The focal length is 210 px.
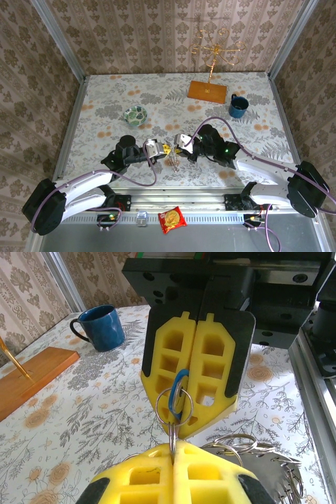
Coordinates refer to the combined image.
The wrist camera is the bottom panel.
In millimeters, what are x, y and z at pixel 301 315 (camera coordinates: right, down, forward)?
(70, -34, 108)

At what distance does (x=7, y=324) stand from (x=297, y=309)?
731 millimetres

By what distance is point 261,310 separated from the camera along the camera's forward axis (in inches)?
4.51

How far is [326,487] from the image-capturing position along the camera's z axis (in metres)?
0.203

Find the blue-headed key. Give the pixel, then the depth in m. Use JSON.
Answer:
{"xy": [177, 394], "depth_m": 0.103}

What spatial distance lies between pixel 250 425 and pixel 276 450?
0.141 ft

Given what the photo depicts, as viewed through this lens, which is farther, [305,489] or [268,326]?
[305,489]

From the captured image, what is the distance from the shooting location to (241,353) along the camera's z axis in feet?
0.302

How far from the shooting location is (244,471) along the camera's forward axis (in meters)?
0.066

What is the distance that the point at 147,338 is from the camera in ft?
0.355

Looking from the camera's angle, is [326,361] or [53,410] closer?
[326,361]

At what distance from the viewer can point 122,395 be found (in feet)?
1.206

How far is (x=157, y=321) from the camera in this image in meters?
0.106

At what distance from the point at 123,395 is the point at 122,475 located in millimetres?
309

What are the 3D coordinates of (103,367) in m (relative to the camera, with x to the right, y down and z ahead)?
(-0.146, -0.023, 0.450)

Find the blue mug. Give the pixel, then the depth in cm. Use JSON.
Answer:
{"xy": [100, 325], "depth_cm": 45.1}

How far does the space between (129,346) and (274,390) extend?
0.332 metres

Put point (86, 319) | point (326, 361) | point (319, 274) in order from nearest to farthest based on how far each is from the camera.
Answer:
point (319, 274) → point (326, 361) → point (86, 319)

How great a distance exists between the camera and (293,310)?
0.106m
